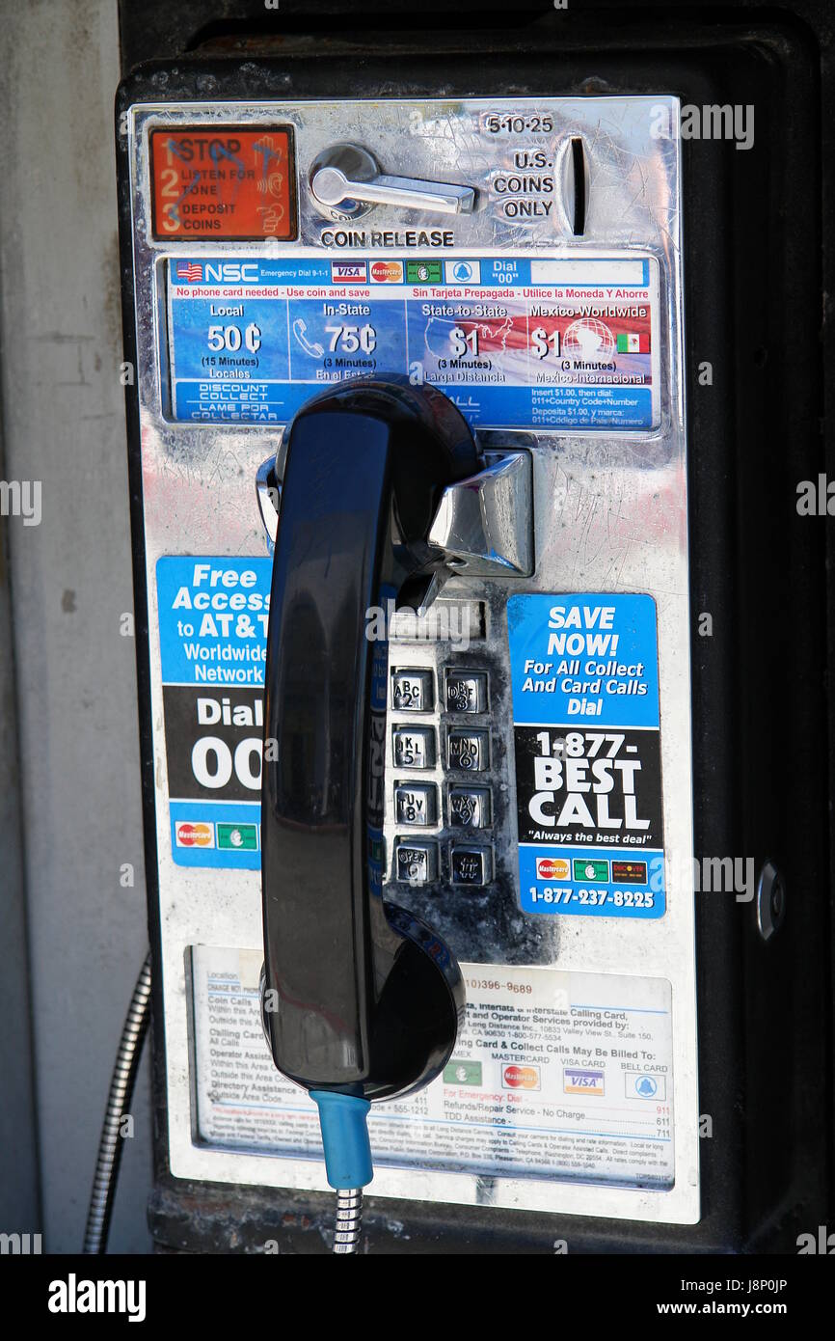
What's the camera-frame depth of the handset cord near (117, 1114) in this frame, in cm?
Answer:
90.3 centimetres
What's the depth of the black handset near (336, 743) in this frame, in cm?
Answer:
72.9 centimetres
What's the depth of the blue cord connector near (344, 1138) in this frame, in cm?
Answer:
74.4 centimetres
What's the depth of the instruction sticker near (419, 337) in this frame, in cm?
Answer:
73.8 centimetres
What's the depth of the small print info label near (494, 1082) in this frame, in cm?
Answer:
77.7 centimetres
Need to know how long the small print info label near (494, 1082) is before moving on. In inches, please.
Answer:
5.8 inches
